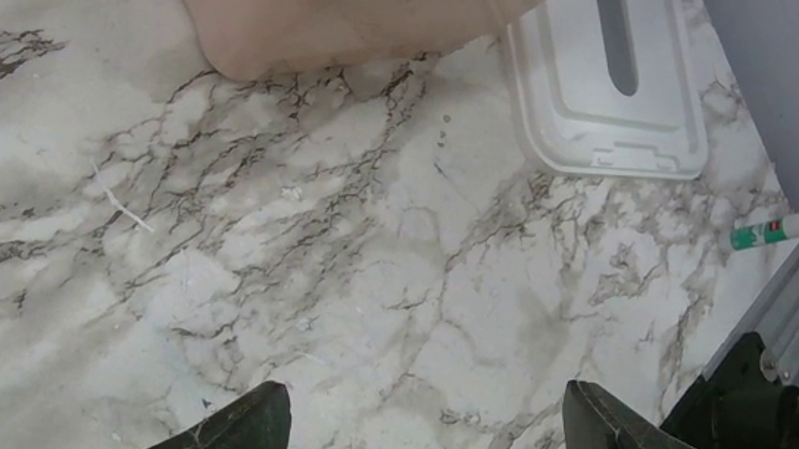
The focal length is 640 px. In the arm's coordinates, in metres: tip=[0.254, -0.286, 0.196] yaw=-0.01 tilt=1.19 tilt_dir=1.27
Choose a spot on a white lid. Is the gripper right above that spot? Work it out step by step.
White lid: pixel (604, 93)
Where the gripper would land: (210, 426)
Error right in the picture ≈ 0.257 m
Error up in the picture ≈ 0.251 m
Picture right, in the arm's axes = (cos(yaw), sin(yaw)) = (cos(-0.01), sin(-0.01)) = (1.000, -0.010)
Picture up, in the arm's axes = (-sin(yaw), cos(yaw)) = (0.010, 1.000)
Move = error right * picture right + error up * picture up = 0.257 * (1.000, -0.010) + 0.251 * (0.010, 1.000) = (0.260, 0.248) m
Target = tip + move = (0.254, -0.286) + (0.260, 0.248) = (0.514, -0.038) m
Length of the move = sqrt(0.260^2 + 0.248^2) = 0.359 m
Lined up (within 0.02 m)? 0.359 >= 0.02, so no
